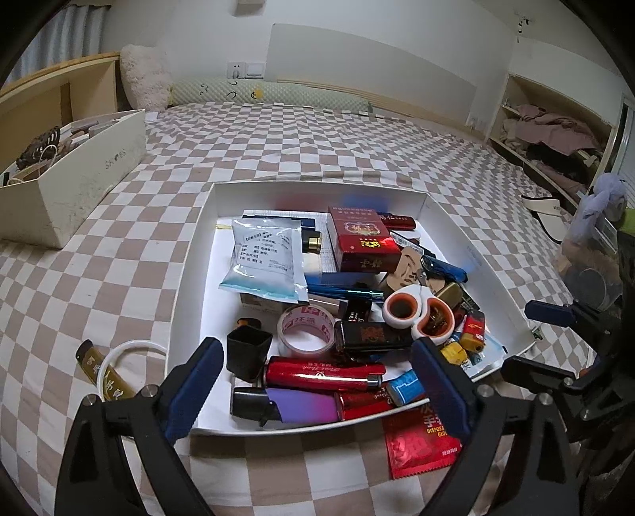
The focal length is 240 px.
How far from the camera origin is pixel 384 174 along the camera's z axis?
1.447ft

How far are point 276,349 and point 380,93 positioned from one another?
4.152 feet

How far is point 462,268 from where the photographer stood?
276 mm

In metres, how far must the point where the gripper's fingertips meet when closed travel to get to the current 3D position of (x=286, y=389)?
0.049

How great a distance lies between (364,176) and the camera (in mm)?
425

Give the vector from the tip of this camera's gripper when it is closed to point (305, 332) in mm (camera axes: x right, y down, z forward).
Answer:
(-8, 14, 61)

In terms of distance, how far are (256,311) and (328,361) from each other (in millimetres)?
82

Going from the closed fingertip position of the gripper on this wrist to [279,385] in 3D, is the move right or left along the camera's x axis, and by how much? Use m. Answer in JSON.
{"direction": "left", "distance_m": 0.023}

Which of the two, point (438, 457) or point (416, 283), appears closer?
point (438, 457)

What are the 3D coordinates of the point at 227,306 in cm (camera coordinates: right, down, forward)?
(-7.9, 3.1, 21.0)

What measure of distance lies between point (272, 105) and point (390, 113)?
61.6cm

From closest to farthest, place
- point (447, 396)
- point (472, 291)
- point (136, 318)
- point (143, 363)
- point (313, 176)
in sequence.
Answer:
1. point (447, 396)
2. point (143, 363)
3. point (136, 318)
4. point (472, 291)
5. point (313, 176)

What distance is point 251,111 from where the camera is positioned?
69.5 centimetres

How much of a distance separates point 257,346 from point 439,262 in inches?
8.29

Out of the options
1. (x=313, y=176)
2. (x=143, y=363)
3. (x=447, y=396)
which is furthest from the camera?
(x=313, y=176)

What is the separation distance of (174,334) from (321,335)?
0.113m

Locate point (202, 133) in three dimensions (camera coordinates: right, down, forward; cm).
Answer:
(-29.1, -35.8, 50.8)

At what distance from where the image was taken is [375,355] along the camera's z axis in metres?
0.174

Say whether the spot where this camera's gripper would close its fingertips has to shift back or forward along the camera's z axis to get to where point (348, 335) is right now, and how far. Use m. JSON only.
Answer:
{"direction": "forward", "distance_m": 0.032}

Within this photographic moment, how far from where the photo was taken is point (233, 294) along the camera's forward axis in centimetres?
22.0

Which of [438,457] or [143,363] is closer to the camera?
[438,457]

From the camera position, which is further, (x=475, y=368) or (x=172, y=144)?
(x=172, y=144)

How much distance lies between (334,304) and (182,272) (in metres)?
0.123

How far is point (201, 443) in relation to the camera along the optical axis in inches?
4.86

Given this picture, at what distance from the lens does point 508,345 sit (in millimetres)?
198

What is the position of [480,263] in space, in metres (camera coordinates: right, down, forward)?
(0.200, -0.011, 0.248)

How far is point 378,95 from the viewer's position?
3.123 ft
